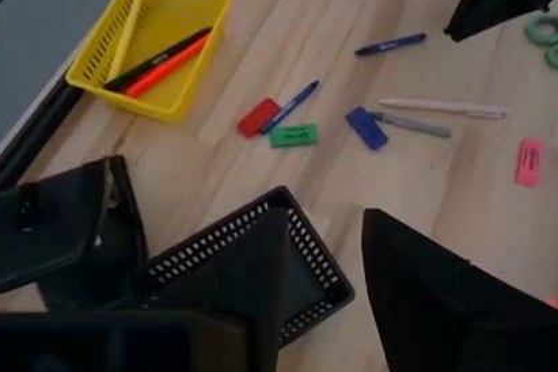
What's the along-axis gap between the gripper tips and the pink eraser seen at (531, 147)? Answer in a sentence.
=> Along the tool axis, the pink eraser seen at (531, 147) sits beyond the tool tip by 13.6 inches.
You're trying to reach the pink eraser seen at (531, 147). Move left or right? Answer in a sentence.
=> To reach the pink eraser seen at (531, 147), the hand has to go right.
